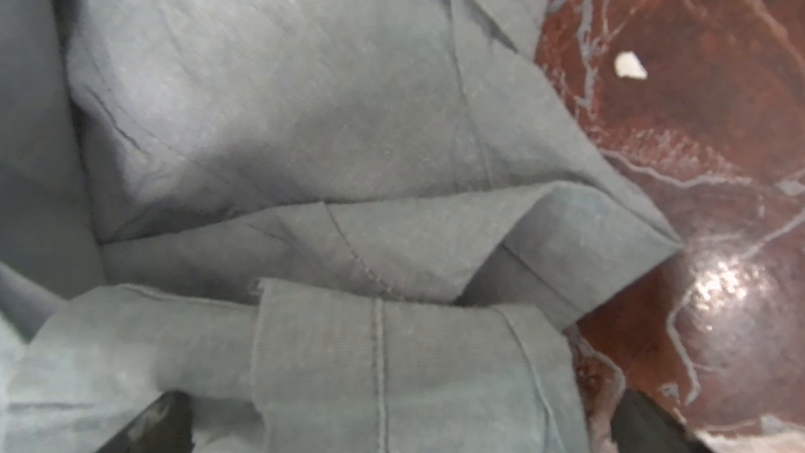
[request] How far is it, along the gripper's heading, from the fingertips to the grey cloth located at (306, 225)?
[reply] 4 cm
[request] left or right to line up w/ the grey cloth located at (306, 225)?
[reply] Left
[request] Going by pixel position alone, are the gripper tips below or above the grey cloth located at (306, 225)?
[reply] Below
